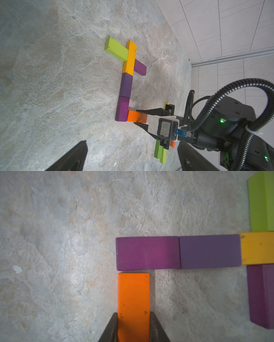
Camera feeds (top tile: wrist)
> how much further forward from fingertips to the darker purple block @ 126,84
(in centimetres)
Around 16.8 cm forward.
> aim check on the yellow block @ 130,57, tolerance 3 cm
No
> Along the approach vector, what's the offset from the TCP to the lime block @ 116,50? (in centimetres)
18.5 cm in the pointing direction.
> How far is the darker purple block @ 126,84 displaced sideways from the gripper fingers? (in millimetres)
Looks like 19 mm left.
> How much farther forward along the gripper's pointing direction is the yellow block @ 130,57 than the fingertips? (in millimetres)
The yellow block @ 130,57 is 212 mm ahead.
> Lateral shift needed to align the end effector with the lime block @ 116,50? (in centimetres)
Close to 4.1 cm left.
